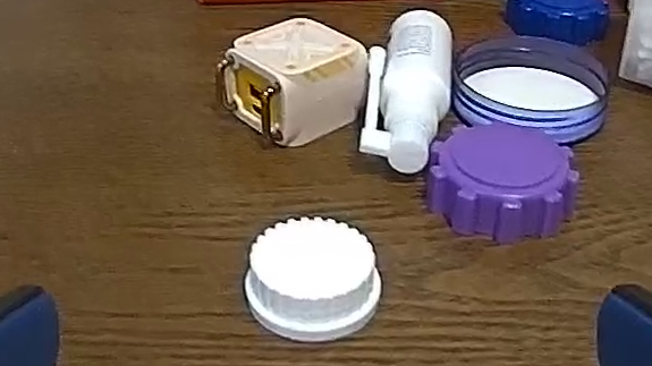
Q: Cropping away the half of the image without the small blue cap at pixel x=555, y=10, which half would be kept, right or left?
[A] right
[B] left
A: A
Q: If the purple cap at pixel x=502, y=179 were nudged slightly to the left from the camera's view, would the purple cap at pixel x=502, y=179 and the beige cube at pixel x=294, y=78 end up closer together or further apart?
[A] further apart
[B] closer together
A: B
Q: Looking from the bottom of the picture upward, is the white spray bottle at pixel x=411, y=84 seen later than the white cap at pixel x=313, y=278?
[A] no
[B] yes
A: B
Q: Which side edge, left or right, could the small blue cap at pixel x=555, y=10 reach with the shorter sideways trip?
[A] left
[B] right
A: B
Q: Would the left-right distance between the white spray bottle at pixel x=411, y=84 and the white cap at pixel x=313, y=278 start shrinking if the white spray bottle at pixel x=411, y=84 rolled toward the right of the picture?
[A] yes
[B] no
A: B
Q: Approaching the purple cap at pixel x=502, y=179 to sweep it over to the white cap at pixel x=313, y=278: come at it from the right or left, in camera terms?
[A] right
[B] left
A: A
